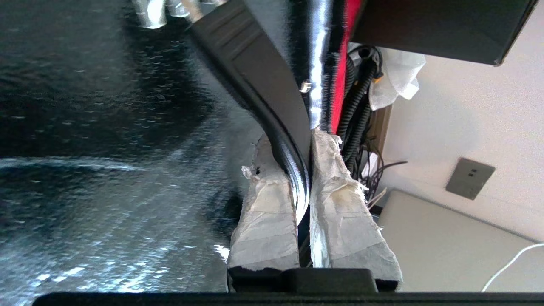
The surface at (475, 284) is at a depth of 86 centimeters.
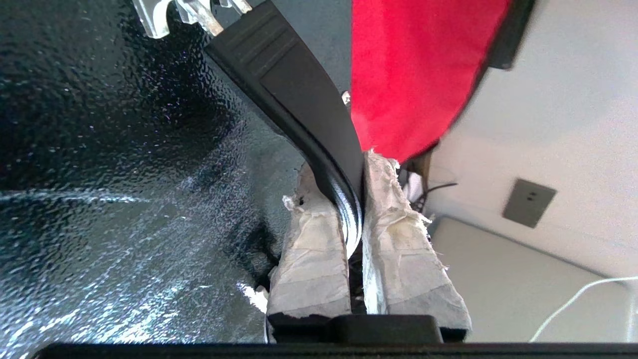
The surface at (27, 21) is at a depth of 10 centimeters.
